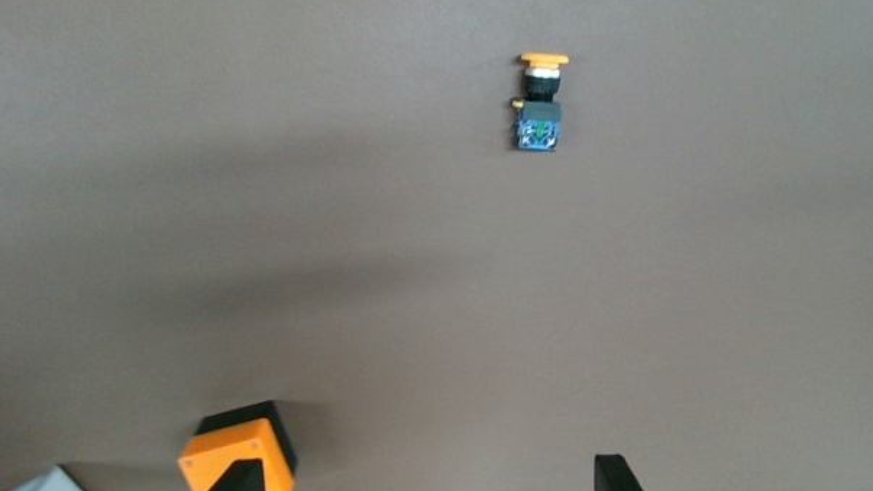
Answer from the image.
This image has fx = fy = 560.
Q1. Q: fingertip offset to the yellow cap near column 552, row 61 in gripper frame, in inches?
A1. right by 3.2 inches / up by 7.3 inches / forward by 11.8 inches

